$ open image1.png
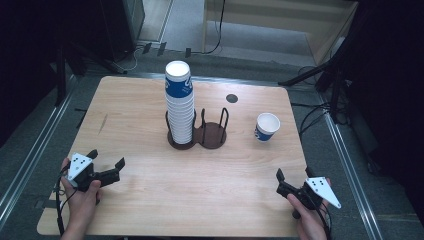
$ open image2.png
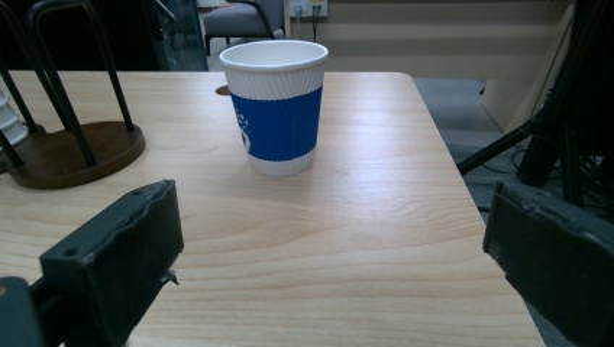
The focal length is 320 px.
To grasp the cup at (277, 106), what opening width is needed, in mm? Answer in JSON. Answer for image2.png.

{"value_mm": 65}

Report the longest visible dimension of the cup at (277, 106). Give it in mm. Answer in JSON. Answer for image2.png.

{"value_mm": 111}

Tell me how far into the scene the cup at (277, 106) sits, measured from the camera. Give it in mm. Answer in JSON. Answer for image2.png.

{"value_mm": 217}

